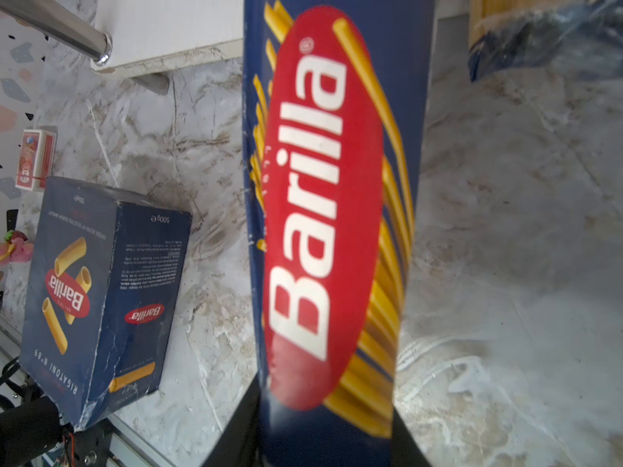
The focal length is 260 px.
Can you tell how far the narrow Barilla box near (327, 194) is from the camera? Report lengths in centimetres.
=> 5.5 cm
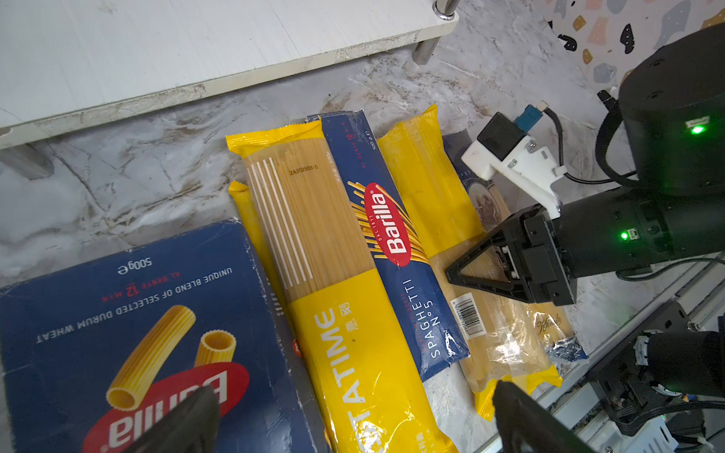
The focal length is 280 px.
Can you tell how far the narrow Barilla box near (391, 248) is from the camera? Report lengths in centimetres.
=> 26.5 cm
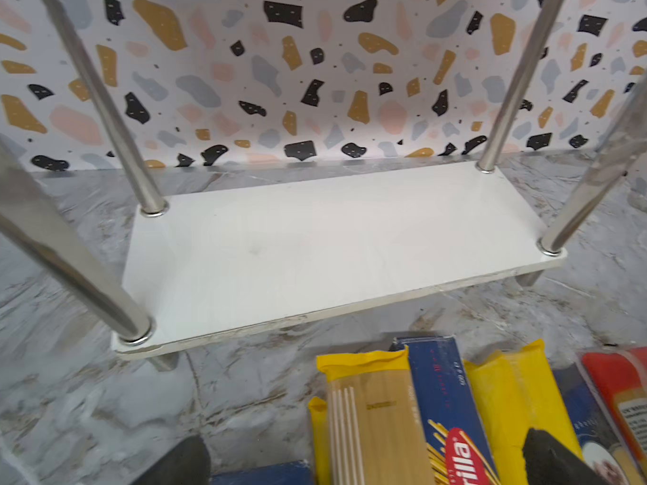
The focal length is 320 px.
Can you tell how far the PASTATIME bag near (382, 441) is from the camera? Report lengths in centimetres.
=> 24.9 cm
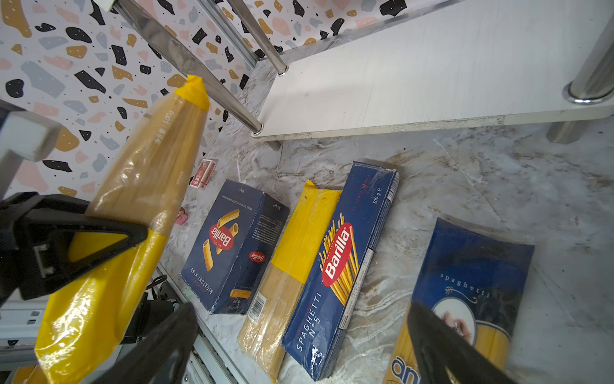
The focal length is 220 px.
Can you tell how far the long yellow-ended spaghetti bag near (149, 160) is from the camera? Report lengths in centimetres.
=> 20.3 cm
